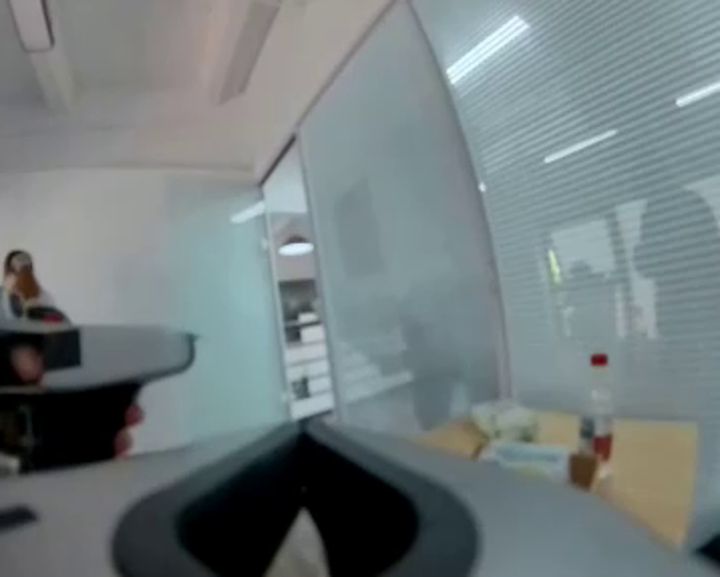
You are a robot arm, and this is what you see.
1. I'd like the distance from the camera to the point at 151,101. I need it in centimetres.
Estimated at 215.3 centimetres.
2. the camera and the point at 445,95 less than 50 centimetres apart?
no
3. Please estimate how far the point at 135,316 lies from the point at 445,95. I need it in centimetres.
I'd say 235.3 centimetres.
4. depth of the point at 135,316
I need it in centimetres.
Somewhere near 186.4 centimetres.
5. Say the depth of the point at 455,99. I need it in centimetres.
Depth: 95.6 centimetres.
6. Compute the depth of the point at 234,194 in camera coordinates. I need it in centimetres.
Depth: 246.1 centimetres.
